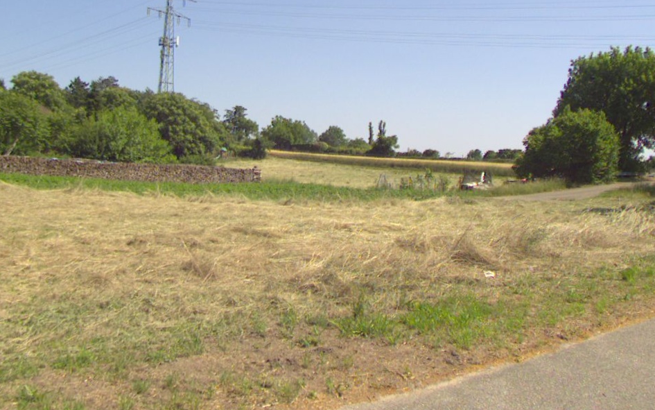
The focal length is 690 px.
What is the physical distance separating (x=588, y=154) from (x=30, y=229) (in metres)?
55.3

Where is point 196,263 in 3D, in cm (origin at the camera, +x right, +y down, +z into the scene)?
(-173, 73, 891)

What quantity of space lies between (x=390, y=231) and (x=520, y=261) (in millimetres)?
5144

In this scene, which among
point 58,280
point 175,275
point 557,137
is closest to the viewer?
point 58,280

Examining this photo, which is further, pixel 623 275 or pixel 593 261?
pixel 593 261

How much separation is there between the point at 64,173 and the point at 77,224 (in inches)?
1376

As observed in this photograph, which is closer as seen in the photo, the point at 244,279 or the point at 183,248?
the point at 244,279

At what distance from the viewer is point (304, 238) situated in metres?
13.0

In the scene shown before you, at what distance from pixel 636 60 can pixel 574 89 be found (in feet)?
18.2

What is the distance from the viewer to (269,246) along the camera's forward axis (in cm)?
1093

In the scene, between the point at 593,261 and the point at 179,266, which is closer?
the point at 179,266

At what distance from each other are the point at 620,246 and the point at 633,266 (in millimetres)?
2664

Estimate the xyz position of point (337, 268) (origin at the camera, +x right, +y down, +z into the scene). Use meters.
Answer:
(0.10, 0.73, 8.30)

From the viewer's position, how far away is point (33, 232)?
11886 mm

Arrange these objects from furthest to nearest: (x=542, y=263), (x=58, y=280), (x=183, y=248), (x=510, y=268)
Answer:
(x=183, y=248), (x=542, y=263), (x=510, y=268), (x=58, y=280)

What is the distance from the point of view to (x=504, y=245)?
1005cm

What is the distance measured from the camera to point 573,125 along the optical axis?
57721 millimetres

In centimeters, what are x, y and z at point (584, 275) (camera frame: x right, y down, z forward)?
(308, 80, 887)

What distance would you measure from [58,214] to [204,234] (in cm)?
577

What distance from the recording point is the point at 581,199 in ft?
158

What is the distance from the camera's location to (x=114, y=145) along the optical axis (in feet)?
184

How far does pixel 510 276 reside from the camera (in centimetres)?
839

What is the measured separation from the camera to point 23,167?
43192 millimetres
